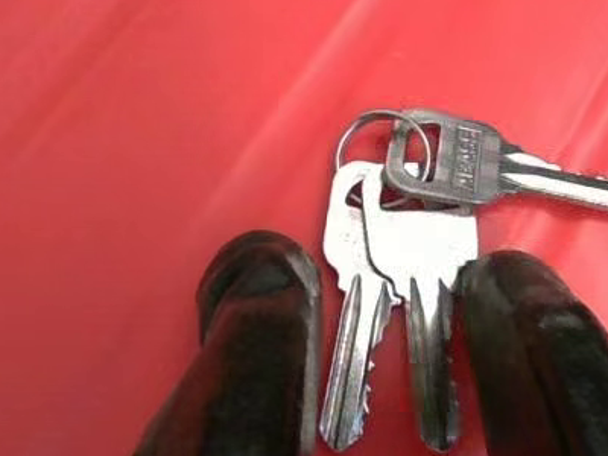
What distance is the red stool at (117, 181) from the camera at?
4.7 in.

Any idea how far the spot at pixel (508, 213) is from the keys at (414, 242)?
0.8 in.

Along the viewing direction, how far away is the spot at pixel (377, 216)?
4.2 in.

is the keys at (414, 242) further away than 1.8 in from cam
Yes.

Could you estimate how far the spot at pixel (365, 265) is from the camera?
4.1 in.

Find the distance between the spot at pixel (590, 227) and the camera.
4.2 in.

Estimate the camera's range to the spot at pixel (462, 105).
4.6 in.

Estimate depth: the spot at pixel (508, 213).
4.3 in.

